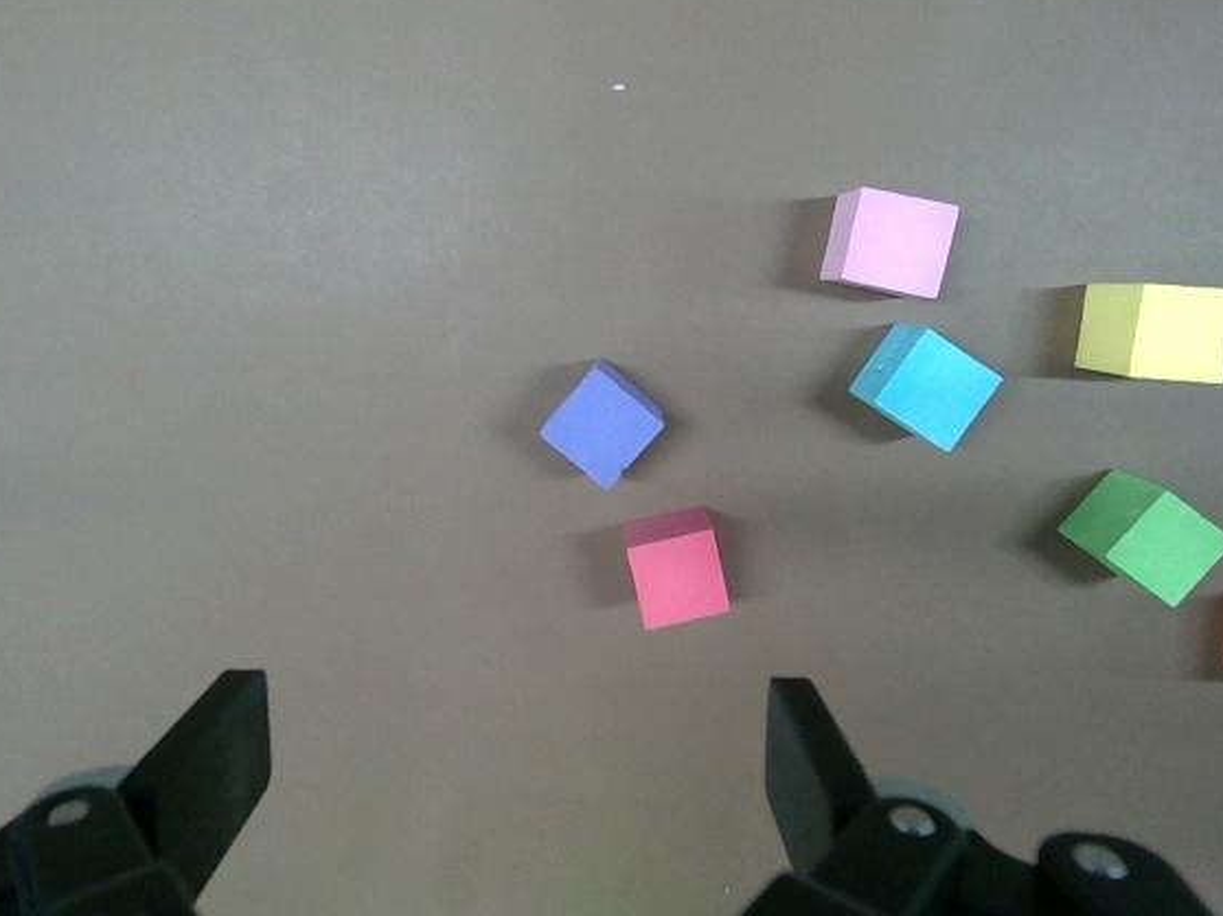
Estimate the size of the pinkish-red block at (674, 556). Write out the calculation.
Physical size: about 7.2 cm
Endpoints: (665, 516), (688, 619)
Apparent size = sqrt((688 - 665)^2 + (619 - 516)^2) = 106 px
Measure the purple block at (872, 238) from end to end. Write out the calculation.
Physical size: about 7.4 cm
Endpoints: (831, 230), (947, 254)
Apparent size = sqrt((947 - 831)^2 + (254 - 230)^2) = 118 px
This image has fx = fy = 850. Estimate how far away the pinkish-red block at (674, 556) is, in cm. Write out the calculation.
Distance from the camera = focal length * physical size / apparent size = 850 * 7.2 / 106 = 57.7 cm
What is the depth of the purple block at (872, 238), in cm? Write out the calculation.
Distance from the camera = focal length * physical size / apparent size = 850 * 7.4 / 118 = 53.3 cm
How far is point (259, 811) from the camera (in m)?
0.672
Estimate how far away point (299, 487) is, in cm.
63.4
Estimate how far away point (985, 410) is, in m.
0.610
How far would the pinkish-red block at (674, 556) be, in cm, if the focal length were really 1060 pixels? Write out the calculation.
Distance from the camera = focal length * physical size / apparent size = 1060 * 7.2 / 106 = 72.0 cm
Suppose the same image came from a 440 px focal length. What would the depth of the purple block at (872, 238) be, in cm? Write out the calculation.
Distance from the camera = focal length * physical size / apparent size = 440 * 7.4 / 118 = 27.6 cm
